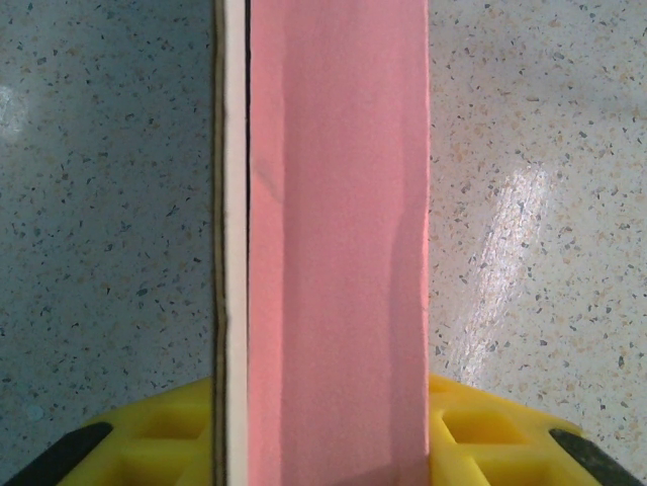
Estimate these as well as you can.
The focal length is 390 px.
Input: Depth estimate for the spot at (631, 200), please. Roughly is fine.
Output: Approximately 19 cm
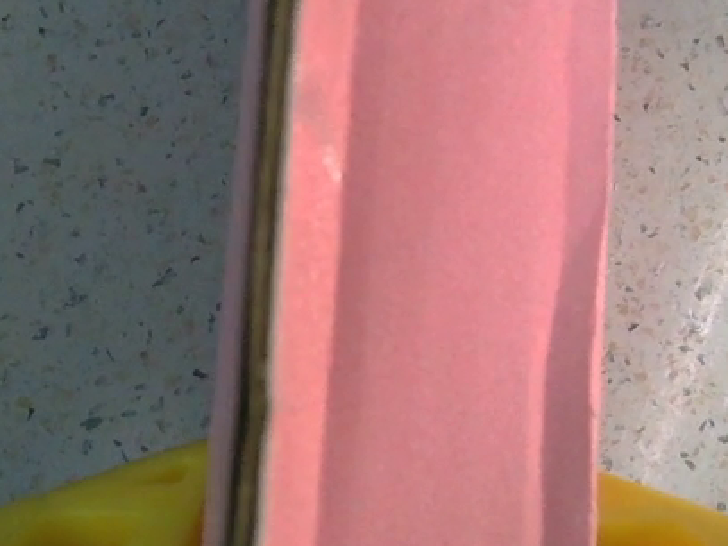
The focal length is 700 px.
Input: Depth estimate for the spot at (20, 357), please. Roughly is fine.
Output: Approximately 18 cm
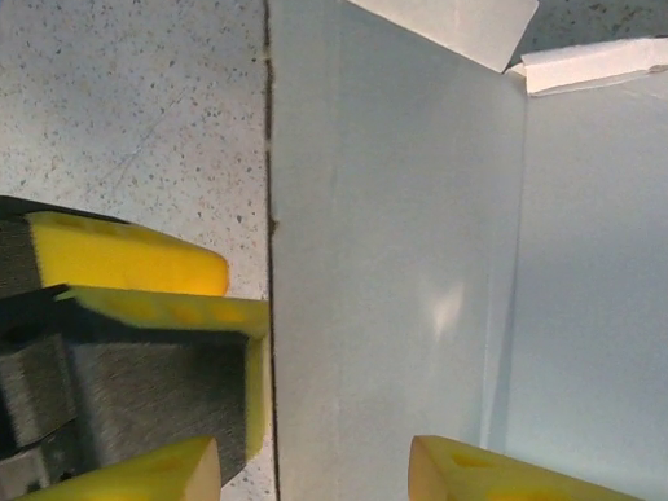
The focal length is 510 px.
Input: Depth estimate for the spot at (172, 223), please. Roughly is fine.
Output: Approximately 31 cm
